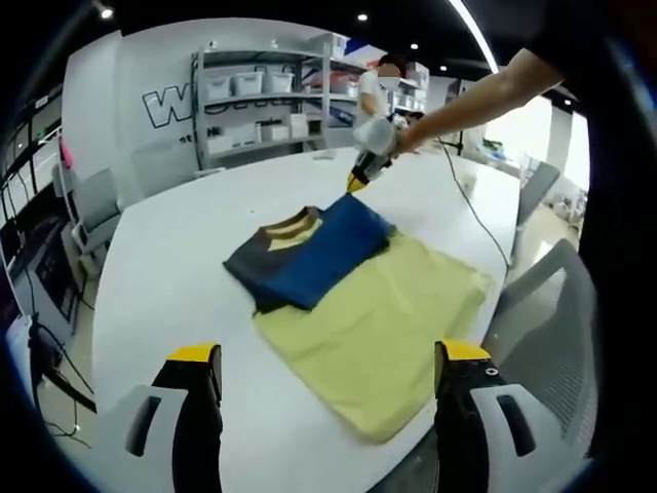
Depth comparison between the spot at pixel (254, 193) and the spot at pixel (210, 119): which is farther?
The spot at pixel (210, 119).
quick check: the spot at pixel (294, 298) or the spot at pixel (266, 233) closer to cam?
The spot at pixel (294, 298).
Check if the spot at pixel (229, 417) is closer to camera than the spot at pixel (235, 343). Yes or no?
Yes.
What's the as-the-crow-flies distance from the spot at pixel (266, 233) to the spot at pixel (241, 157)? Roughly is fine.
About 2.38 m.
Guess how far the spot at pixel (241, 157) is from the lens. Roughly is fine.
About 2.35 m.
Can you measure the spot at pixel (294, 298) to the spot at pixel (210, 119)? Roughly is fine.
About 2.69 m.
